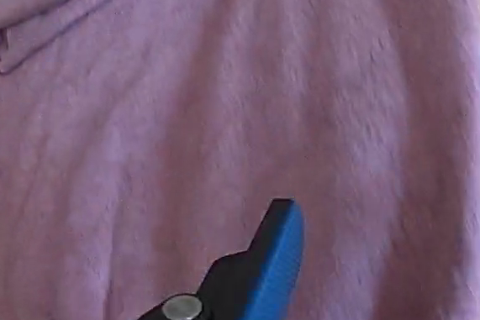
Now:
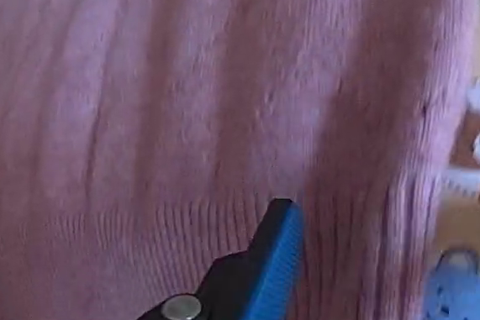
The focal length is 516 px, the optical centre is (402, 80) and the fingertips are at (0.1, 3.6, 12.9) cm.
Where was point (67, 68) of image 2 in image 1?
[74, 236]
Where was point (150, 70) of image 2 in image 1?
[162, 261]
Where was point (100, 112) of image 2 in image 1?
[112, 289]
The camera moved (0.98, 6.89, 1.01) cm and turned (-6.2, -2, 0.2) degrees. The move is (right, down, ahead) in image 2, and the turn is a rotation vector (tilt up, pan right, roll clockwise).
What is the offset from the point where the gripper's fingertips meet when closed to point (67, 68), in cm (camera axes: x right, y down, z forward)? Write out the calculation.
Match in image 1: (74, 236)
Lens distortion: too large to triangulate
Estimated depth ≈ 23.4 cm
Right of the camera ≈ -17.9 cm
Down from the camera ≈ -0.7 cm
Offset = (right, down, depth) - fingertips = (-17.9, -0.7, 23.4) - (0.1, 3.6, 12.9) = (-18.0, -4.3, 10.5) cm
Would closing now pinch that exact spot? no
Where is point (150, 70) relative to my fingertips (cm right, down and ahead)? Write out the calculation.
Match in image 1: (162, 261)
Lens distortion: too large to triangulate
Estimated depth ≈ 20.0 cm
Right of the camera ≈ -10.7 cm
Down from the camera ≈ -0.4 cm
Offset = (right, down, depth) - fingertips = (-10.7, -0.4, 20.0) - (0.1, 3.6, 12.9) = (-10.8, -4.0, 7.1) cm
Would closing now pinch that exact spot? no
